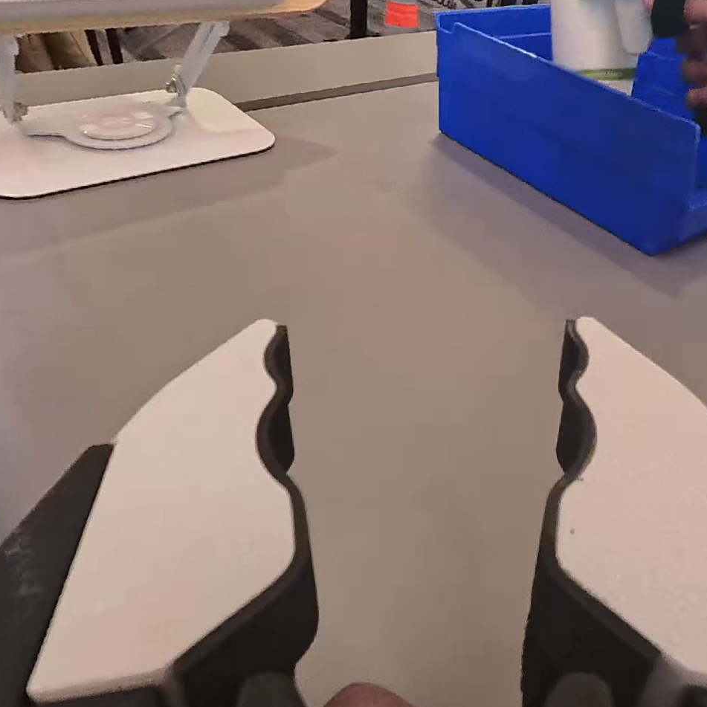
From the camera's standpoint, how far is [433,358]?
1.111 ft

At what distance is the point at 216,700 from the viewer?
68 millimetres

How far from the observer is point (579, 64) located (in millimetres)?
472

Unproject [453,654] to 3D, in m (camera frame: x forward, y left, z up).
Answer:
(0.214, -0.038, -0.111)

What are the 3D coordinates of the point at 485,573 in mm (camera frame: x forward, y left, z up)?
(238, -55, -91)

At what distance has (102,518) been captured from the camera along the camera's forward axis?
0.08m

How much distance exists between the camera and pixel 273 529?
78 mm

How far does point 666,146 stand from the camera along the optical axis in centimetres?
37.4

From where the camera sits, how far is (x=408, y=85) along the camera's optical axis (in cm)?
69.5

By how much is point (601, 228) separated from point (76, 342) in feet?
1.22

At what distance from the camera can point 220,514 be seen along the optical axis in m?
0.08

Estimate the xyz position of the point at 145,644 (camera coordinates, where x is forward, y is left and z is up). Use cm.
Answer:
(6.6, 2.1, -3.1)

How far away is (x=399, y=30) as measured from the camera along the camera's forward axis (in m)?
1.88
